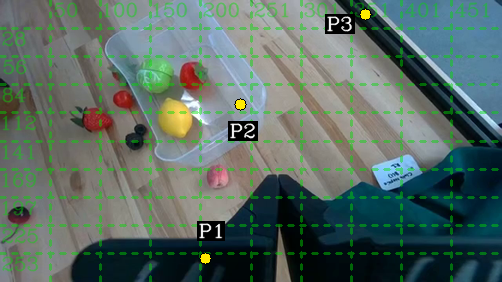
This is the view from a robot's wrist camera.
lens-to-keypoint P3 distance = 391 mm.
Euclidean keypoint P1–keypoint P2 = 346 mm.
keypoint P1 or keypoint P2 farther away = Keypoint P2.
